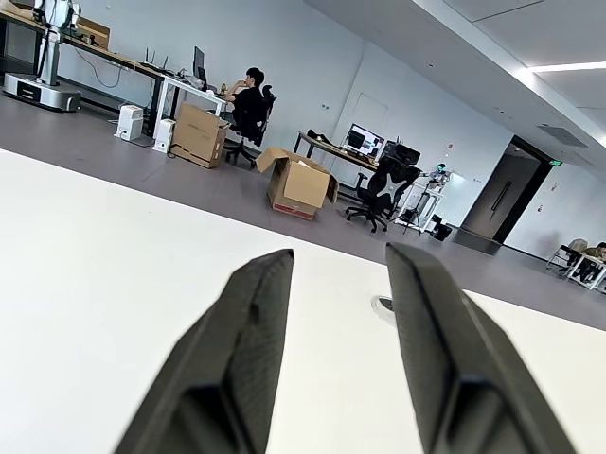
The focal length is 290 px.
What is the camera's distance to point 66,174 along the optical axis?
42.6 cm

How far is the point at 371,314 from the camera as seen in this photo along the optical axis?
0.405 m

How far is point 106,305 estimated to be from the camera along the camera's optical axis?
0.798 feet

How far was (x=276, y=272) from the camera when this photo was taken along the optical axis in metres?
0.079

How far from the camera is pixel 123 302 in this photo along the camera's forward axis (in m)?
0.255

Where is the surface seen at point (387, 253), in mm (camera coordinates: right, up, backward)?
(24, -3, -90)

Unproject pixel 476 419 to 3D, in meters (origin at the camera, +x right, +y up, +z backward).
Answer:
(0.031, -0.033, -0.054)

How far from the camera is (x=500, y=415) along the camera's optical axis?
0.162 ft

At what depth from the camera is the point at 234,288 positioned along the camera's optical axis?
0.070 metres

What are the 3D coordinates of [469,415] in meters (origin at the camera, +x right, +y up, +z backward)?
(0.030, -0.033, -0.054)

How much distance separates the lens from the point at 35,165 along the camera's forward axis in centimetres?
41.7

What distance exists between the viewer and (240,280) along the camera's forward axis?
0.072m
